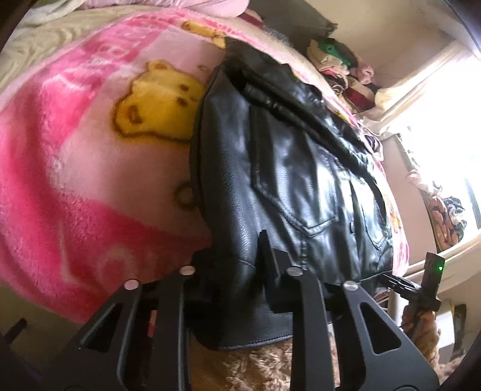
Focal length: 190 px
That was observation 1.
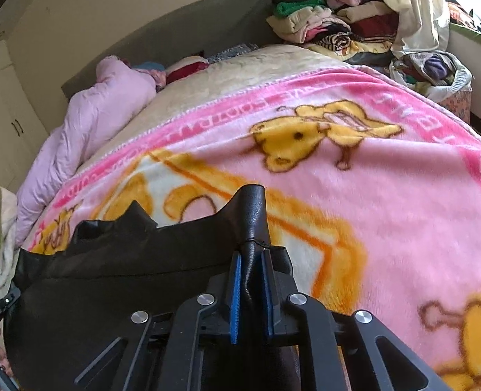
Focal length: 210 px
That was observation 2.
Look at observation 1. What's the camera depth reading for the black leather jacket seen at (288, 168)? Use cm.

About 18.1 centimeters.

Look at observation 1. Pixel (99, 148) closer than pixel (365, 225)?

Yes

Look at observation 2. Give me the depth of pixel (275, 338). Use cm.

Pixel (275, 338) sits about 5.9 centimeters away.

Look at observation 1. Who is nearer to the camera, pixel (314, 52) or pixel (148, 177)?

I'd say pixel (148, 177).

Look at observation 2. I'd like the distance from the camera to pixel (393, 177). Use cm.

That's 17.2 centimeters.

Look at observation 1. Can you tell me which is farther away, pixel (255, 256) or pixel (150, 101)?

The more distant is pixel (150, 101).

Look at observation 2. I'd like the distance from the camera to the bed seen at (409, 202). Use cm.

14.8 centimeters, roughly.

